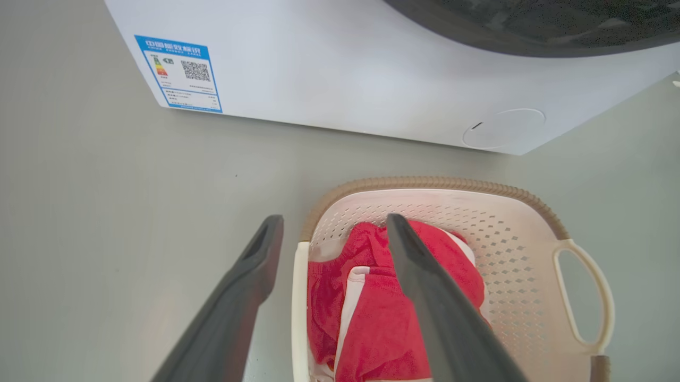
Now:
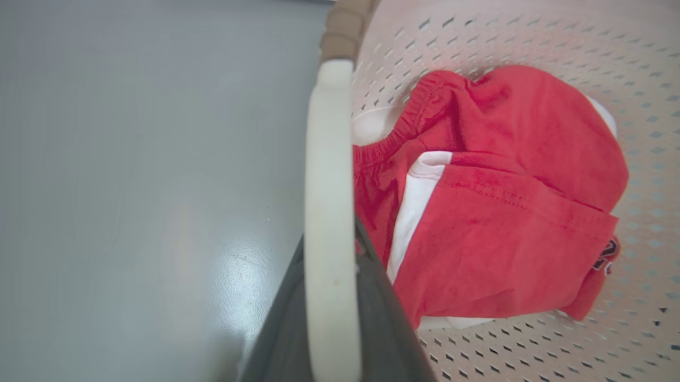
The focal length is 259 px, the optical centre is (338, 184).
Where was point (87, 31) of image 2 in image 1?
[94, 158]
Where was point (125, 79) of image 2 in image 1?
[123, 212]
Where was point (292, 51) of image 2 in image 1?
[313, 180]
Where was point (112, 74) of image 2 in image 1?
[109, 205]
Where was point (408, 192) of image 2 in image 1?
moved
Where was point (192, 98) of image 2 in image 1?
[194, 235]
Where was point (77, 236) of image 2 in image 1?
out of view
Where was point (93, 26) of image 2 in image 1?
[102, 153]
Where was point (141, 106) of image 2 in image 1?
[133, 244]
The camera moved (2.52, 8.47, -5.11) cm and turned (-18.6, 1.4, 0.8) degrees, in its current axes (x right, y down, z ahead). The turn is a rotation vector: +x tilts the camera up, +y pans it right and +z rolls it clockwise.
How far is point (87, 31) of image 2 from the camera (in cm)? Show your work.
Match in image 1: (94, 158)
Lens distortion: too large to triangulate
Depth by eye ≈ 33.8 cm
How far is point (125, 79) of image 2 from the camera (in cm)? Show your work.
Match in image 1: (123, 212)
Lens distortion: too large to triangulate
Depth by eye ≈ 34.8 cm
